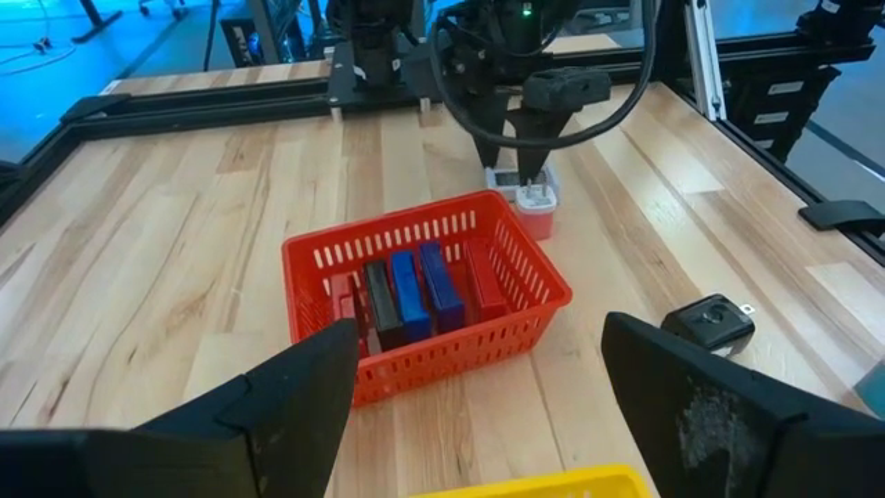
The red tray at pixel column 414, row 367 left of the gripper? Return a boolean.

True

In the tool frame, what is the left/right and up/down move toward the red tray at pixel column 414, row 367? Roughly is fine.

3cm to the left and 9cm down

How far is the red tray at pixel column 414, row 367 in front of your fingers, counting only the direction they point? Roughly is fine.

11cm

